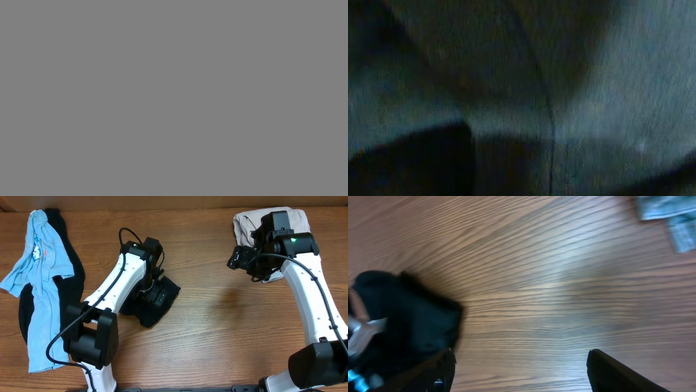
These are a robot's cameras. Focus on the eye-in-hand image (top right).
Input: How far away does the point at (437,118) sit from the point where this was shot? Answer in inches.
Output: The camera sees the point at (437,118) at a depth of 4.0 in.
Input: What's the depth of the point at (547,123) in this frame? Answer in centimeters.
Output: The camera sees the point at (547,123) at a depth of 9.5 cm.
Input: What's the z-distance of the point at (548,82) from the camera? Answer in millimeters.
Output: The camera is separated from the point at (548,82) by 91 mm.
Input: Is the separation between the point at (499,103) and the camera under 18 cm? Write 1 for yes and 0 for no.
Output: 1
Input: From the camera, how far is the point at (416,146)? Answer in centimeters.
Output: Looking through the camera, the point at (416,146) is about 10.4 cm away.
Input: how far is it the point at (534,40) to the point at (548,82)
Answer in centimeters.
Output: Taking depth into account, the point at (534,40) and the point at (548,82) are 1.0 cm apart.
